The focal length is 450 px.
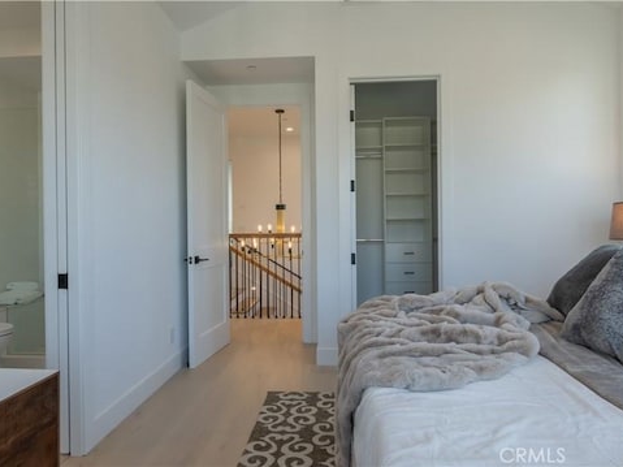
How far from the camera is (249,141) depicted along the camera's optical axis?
850cm

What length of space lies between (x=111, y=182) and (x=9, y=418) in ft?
5.37

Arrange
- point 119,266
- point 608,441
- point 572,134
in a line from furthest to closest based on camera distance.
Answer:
1. point 572,134
2. point 119,266
3. point 608,441

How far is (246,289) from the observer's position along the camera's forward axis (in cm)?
688

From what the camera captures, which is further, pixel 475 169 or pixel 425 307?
pixel 475 169

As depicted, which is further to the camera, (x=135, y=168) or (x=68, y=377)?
(x=135, y=168)

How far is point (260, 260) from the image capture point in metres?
6.96

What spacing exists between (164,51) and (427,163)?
3055mm

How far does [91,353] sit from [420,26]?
10.9ft

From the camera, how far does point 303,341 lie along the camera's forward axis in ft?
14.3

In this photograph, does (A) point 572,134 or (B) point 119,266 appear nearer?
(B) point 119,266

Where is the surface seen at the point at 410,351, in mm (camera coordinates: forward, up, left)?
(1475, -391, -326)

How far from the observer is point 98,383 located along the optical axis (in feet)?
7.77

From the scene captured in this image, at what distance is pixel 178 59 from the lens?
3732 millimetres

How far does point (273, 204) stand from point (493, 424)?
25.2ft

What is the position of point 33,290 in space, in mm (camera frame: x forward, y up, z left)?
(3809, -491, 2387)

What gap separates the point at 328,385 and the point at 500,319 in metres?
1.69

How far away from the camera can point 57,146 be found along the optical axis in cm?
221

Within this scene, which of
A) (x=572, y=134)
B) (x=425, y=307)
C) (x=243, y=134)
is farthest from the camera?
(x=243, y=134)

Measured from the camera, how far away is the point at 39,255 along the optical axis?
152 inches

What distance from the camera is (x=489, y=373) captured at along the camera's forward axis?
1.33 meters

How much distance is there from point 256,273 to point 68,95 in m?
4.92

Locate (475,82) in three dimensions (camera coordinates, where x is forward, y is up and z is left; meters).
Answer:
(3.58, 1.21, -1.31)
